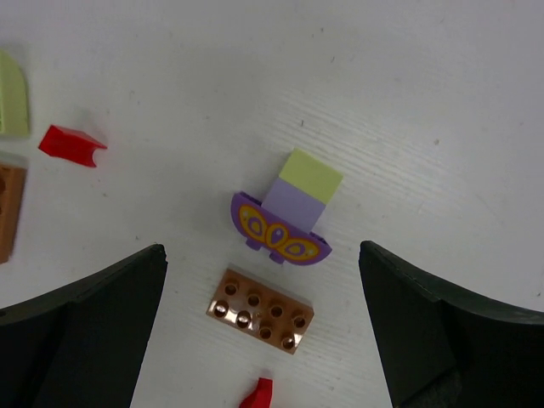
Taken left-right from the claw, the lilac brick at pixel (x=286, y=201) is located 0.5 in right.
Measured at the fingertips, my distance to the lime-yellow lego at pixel (x=14, y=110) is 7.0 in.
The axial distance from the jaws to the lilac brick at pixel (x=286, y=201) is 1.6 in.
